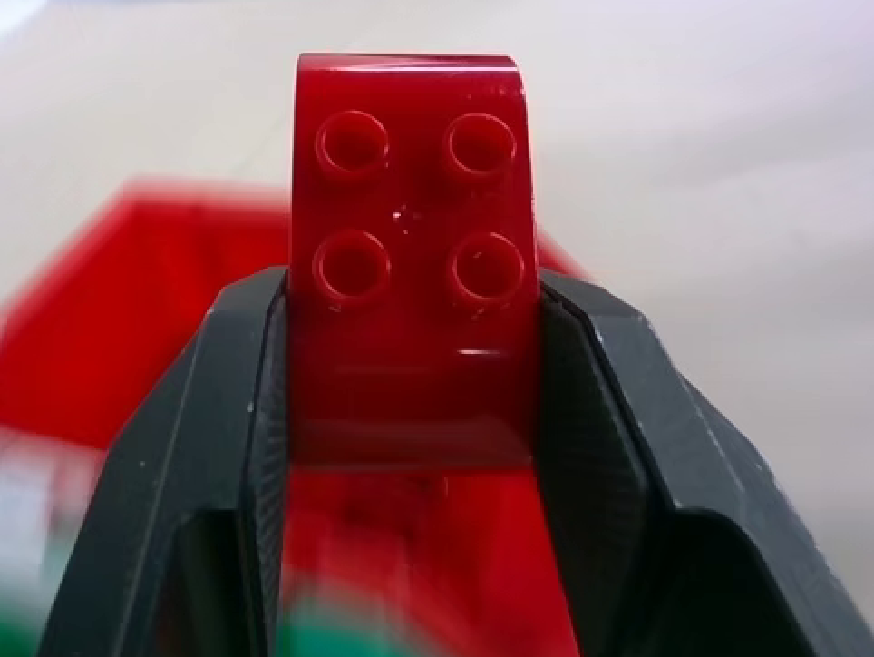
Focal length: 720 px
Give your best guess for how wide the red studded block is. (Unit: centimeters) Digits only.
3.0

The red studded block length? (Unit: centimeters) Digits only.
5.3

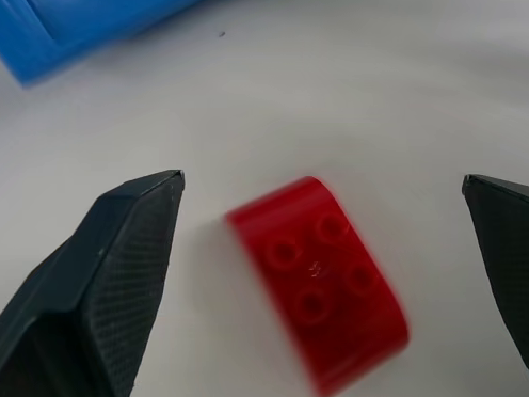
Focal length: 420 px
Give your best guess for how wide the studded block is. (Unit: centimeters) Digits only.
2.9

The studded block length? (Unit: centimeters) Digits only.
5.6

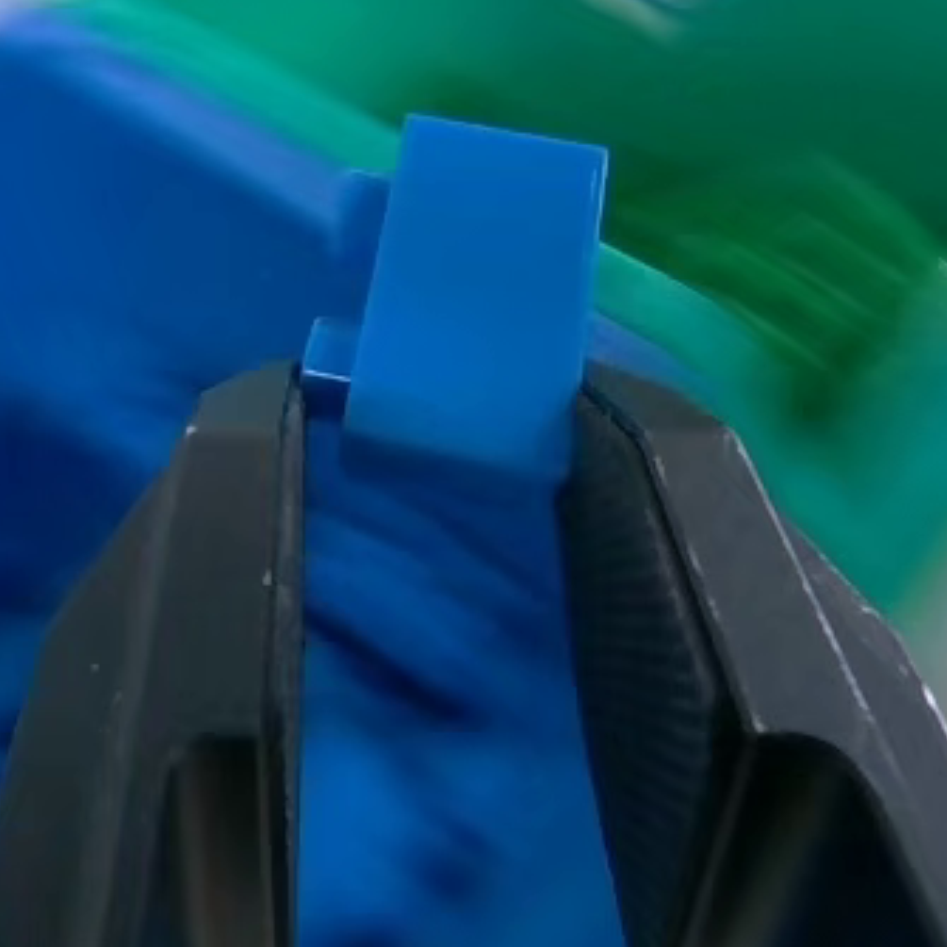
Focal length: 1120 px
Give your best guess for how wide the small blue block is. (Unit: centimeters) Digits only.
1.8

